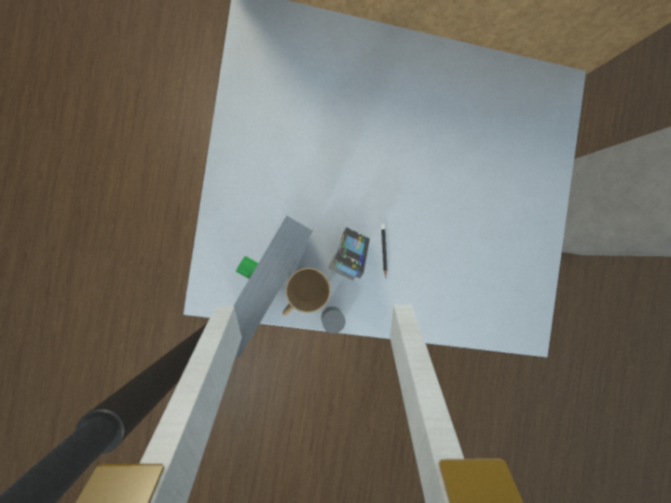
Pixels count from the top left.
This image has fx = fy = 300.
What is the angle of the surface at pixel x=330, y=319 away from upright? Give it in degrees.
89
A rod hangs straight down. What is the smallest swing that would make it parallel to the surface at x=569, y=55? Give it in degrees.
0
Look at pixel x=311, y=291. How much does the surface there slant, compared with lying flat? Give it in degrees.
0
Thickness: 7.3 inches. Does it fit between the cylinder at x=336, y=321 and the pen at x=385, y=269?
No
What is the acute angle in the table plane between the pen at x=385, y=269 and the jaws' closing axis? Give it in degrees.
88
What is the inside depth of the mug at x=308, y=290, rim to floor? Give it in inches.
2.9
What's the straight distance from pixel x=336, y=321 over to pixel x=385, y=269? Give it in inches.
6.1
